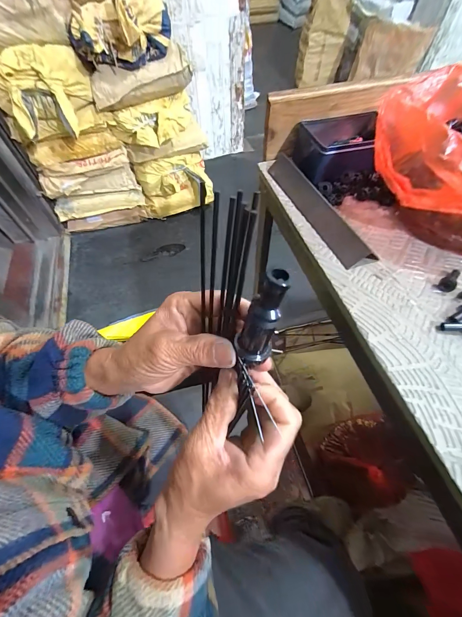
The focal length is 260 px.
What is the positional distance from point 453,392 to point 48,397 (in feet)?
1.259

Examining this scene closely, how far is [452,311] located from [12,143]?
1710 millimetres

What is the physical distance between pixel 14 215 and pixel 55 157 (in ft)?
1.447

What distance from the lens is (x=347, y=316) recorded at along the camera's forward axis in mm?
315

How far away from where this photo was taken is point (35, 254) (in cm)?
148.6

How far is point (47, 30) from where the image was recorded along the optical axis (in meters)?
0.956

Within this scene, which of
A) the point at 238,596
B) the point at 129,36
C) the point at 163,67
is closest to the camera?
the point at 238,596

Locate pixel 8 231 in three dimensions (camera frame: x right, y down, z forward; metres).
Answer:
(-1.313, -0.457, 1.550)

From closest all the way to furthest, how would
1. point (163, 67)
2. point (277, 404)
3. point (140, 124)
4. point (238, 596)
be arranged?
point (277, 404) → point (238, 596) → point (163, 67) → point (140, 124)

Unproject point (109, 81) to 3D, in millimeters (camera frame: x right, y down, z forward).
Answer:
(-513, -955, 1106)

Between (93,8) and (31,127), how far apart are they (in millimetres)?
475

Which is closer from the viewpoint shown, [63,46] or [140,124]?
[63,46]

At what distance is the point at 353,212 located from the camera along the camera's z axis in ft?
1.328

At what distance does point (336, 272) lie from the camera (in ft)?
1.115

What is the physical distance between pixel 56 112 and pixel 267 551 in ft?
5.201

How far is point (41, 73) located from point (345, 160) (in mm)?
1272

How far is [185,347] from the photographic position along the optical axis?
0.562ft

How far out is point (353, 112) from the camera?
0.448 m

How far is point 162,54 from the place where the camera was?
1092 millimetres

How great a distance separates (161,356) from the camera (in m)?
0.175

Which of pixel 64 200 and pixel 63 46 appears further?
pixel 64 200

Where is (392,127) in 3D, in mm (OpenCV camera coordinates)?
(210, -235, 341)
